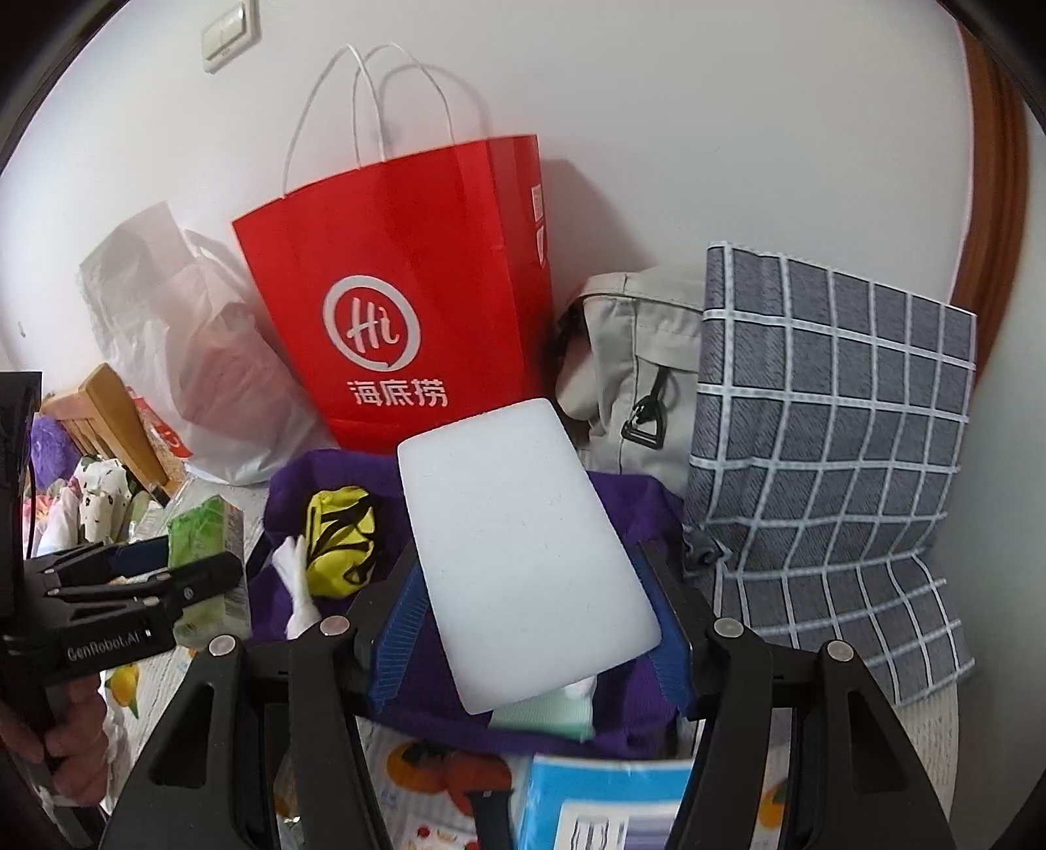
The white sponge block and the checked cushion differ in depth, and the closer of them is the white sponge block.
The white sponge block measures 5.1cm across.
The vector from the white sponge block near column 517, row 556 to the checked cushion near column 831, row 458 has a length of 22.5cm.
